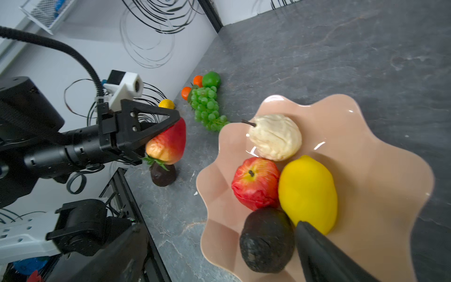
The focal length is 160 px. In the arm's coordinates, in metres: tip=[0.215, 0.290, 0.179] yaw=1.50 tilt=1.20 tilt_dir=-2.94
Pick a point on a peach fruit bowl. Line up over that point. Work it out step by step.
Peach fruit bowl: at (382, 177)
Spot straight below the gripper: (267, 242)
Offset right in the image ≈ 0.112 m
Offset up in the image ≈ 0.047 m
Image right, in the arm's axes = (cos(yaw), sin(yaw)) = (cos(1.50), sin(1.50)) = (0.071, 0.997)
Image up, in the arm's axes = (-sin(yaw), cos(yaw)) = (-0.997, 0.071)
Move = offset right * image right + offset up * image up = 0.112 * (0.071, 0.997) + 0.047 * (-0.997, 0.071) = (-0.039, 0.115) m
New position = tip + move = (0.215, 0.290) + (-0.039, 0.115) = (0.176, 0.405) m
Distance to move = sqrt((-0.039)^2 + 0.115^2) = 0.121 m
Lined up already (within 0.02 m)? 0.121 >= 0.02, so no
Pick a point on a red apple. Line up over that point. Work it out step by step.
Red apple: at (256, 179)
Spot straight below the gripper: (267, 242)
Offset right in the image ≈ -0.008 m
Offset up in the image ≈ 0.068 m
Image right, in the arm's axes = (cos(yaw), sin(yaw)) = (cos(1.50), sin(1.50)) = (0.071, 0.997)
Image up, in the arm's axes = (-sin(yaw), cos(yaw)) = (-0.997, 0.071)
Move = offset right * image right + offset up * image up = -0.008 * (0.071, 0.997) + 0.068 * (-0.997, 0.071) = (-0.068, -0.003) m
New position = tip + move = (0.215, 0.290) + (-0.068, -0.003) = (0.147, 0.287) m
Distance to move = sqrt((-0.068)^2 + (-0.003)^2) = 0.068 m
Lined up already (within 0.02 m)? 0.068 >= 0.02, so no
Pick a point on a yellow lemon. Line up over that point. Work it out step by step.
Yellow lemon: at (307, 192)
Spot straight below the gripper: (267, 242)
Offset right in the image ≈ 0.045 m
Offset up in the image ≈ 0.042 m
Image right, in the arm's axes = (cos(yaw), sin(yaw)) = (cos(1.50), sin(1.50)) = (0.071, 0.997)
Image up, in the arm's axes = (-sin(yaw), cos(yaw)) = (-0.997, 0.071)
Move = offset right * image right + offset up * image up = 0.045 * (0.071, 0.997) + 0.042 * (-0.997, 0.071) = (-0.039, 0.048) m
New position = tip + move = (0.215, 0.290) + (-0.039, 0.048) = (0.176, 0.338) m
Distance to move = sqrt((-0.039)^2 + 0.048^2) = 0.062 m
Lined up already (within 0.02 m)? 0.062 >= 0.02, so no
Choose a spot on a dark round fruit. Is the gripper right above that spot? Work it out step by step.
Dark round fruit: at (163, 177)
Spot straight below the gripper: (267, 242)
Offset right in the image ≈ -0.247 m
Offset up in the image ≈ 0.145 m
Image right, in the arm's axes = (cos(yaw), sin(yaw)) = (cos(1.50), sin(1.50)) = (0.071, 0.997)
Image up, in the arm's axes = (-sin(yaw), cos(yaw)) = (-0.997, 0.071)
Move = offset right * image right + offset up * image up = -0.247 * (0.071, 0.997) + 0.145 * (-0.997, 0.071) = (-0.162, -0.236) m
New position = tip + move = (0.215, 0.290) + (-0.162, -0.236) = (0.053, 0.054) m
Distance to move = sqrt((-0.162)^2 + (-0.236)^2) = 0.286 m
Lined up (within 0.02 m)? 0.286 >= 0.02, so no
